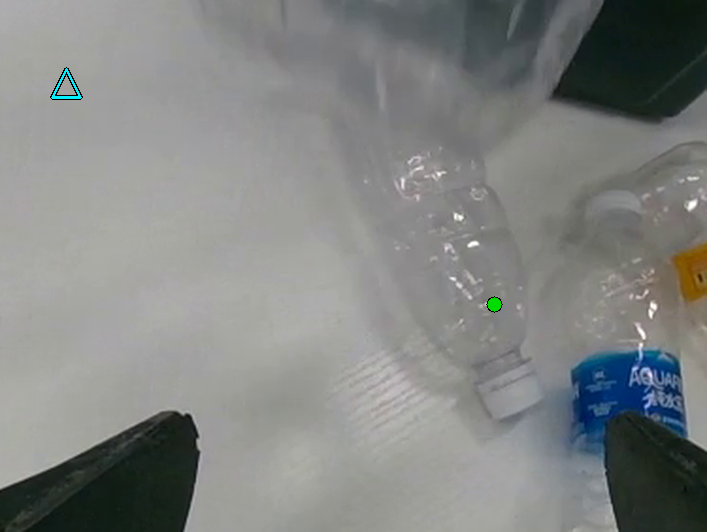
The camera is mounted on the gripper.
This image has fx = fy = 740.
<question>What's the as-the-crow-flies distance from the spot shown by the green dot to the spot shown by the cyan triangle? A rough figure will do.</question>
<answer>25 centimetres</answer>
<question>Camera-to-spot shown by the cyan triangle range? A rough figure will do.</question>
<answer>41 centimetres</answer>
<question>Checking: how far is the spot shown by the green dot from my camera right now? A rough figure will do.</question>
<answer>41 centimetres</answer>
